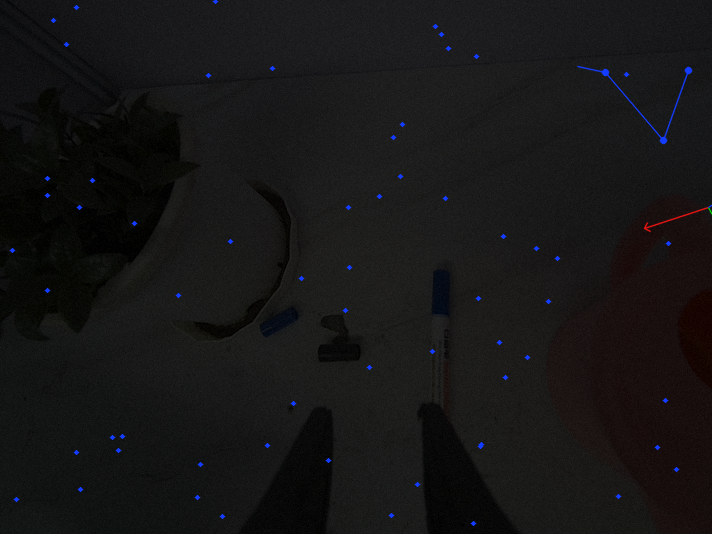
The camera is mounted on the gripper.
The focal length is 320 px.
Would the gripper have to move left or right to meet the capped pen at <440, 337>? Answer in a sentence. With the gripper as reference, the capped pen at <440, 337> sits to the right.
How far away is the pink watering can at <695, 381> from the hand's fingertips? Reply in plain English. Distance from the fingertips to the pink watering can at <695, 381>: 114 millimeters.
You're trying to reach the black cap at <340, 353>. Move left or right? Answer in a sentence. The lateral correction needed for the black cap at <340, 353> is to the left.
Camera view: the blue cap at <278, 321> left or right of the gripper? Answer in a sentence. The lateral correction needed for the blue cap at <278, 321> is to the left.
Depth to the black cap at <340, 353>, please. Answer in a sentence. Measured from the camera, the black cap at <340, 353> is 269 millimeters away.
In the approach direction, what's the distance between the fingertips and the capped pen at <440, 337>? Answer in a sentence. Depth-wise, along the approach, the capped pen at <440, 337> lies in front of the fingers by 124 millimeters.
